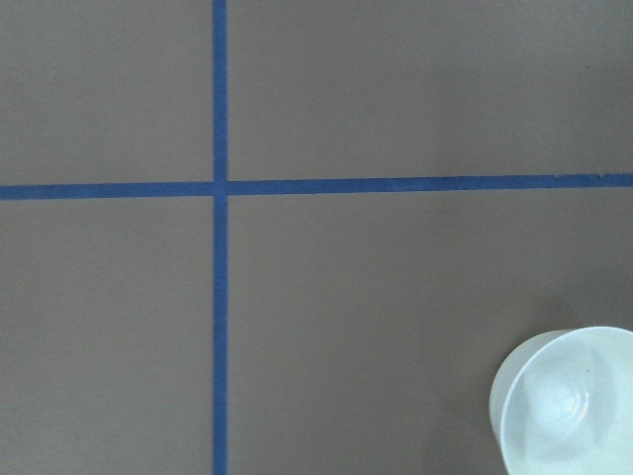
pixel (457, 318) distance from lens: 32cm
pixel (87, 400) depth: 31cm
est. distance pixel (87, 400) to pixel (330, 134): 24cm
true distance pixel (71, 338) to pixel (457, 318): 26cm
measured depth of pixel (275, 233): 31cm
